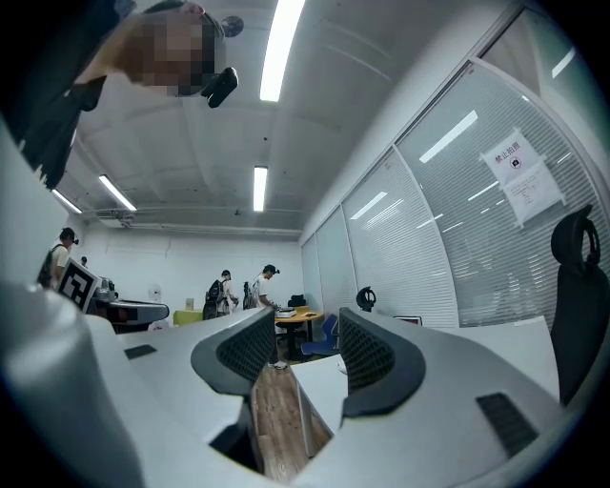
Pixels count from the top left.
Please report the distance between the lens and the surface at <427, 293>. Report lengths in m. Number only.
0.86
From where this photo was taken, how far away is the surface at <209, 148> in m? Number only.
2.26
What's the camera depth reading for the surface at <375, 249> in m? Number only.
1.46
